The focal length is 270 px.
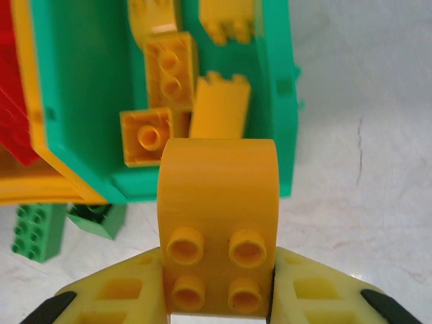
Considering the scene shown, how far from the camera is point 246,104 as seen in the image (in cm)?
15.3

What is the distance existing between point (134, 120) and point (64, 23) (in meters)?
0.061

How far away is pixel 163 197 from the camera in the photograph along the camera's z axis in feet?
0.226

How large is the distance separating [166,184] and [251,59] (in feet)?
0.461

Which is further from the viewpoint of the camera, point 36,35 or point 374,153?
point 374,153

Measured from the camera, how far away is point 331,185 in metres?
0.180

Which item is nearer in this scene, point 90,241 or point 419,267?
point 419,267

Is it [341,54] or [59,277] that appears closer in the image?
[341,54]

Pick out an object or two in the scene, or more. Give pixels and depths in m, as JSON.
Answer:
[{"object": "green bin", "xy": [280, 101], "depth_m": 0.107}, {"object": "yellow-orange arched brick", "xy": [217, 203], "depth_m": 0.068}, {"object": "tabletop", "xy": [364, 135], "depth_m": 0.172}]

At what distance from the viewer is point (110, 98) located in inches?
6.70

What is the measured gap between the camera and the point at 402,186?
17.0 centimetres

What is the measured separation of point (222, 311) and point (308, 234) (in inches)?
4.98

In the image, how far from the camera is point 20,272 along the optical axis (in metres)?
0.249

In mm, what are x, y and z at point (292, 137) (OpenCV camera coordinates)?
(34, -11, 112)

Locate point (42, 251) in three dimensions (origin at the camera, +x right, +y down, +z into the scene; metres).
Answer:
(-0.141, 0.073, 0.217)

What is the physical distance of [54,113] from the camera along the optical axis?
12.9 cm

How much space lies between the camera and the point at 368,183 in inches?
6.86

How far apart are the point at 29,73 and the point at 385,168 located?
0.214 meters
